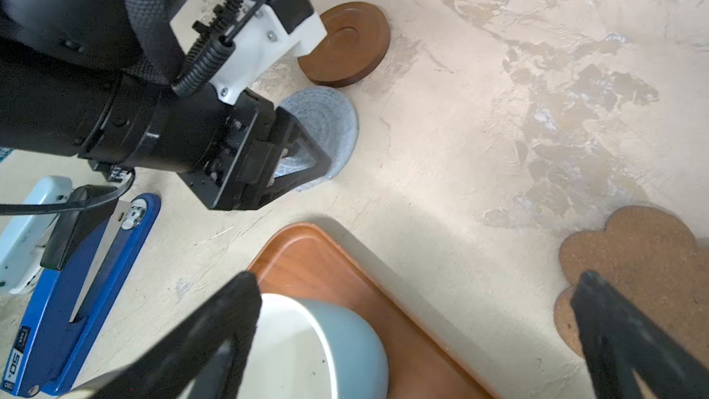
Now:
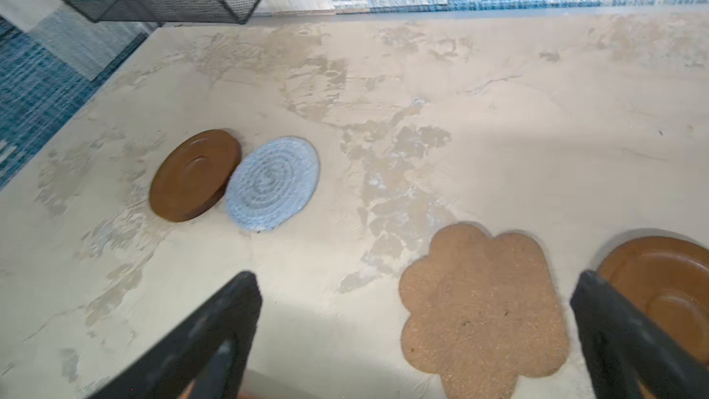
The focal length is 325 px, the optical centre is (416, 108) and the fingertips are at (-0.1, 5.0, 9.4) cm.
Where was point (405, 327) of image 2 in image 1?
[562, 297]
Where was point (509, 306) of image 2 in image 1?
out of view
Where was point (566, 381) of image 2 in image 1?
out of view
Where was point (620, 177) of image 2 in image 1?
out of view
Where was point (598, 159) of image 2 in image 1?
out of view
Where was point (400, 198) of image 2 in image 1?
[574, 148]
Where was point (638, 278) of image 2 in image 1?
out of view
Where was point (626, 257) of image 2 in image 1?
out of view
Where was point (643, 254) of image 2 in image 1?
out of view
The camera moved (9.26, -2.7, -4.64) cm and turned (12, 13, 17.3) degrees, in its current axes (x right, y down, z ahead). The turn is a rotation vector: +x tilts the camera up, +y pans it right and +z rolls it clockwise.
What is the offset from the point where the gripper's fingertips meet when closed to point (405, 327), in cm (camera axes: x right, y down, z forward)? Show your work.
In image 1: (562, 297)
Lens distortion: small
Without the rotation = (562, 297) rotated by (-12, -13, -17.3) degrees = (555, 329)
Parallax in x = 555 - 405 = 150 px
Pixels from centre = 555 - 416 = 139 px
Depth = (focal length * move right - pixels from centre * move ahead) / parallax = (325 * 9.26 - 139 * (-4.64)) / 150 = (3009.5 - (-644.96)) / 150 = 3654.46 / 150 = 24.4 cm
Right of the camera ≈ -0.8 cm
Down from the camera ≈ 15.4 cm
Offset = (right, down, depth) - fingertips = (-0.8, 15.4, 24.4) - (-0.1, 5.0, 9.4) = (-0.7, 10.4, 15.0) cm
Between the fingers? no
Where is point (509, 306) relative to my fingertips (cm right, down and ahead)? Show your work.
In image 1: out of view, so can't triangulate
Depth by eye ≈ 24.5 cm
Right of the camera ≈ 7.0 cm
Down from the camera ≈ 14.0 cm
Offset = (right, down, depth) - fingertips = (7.0, 14.0, 24.5) - (-0.1, 5.0, 9.4) = (7.1, 9.0, 15.1) cm
Between the fingers? no
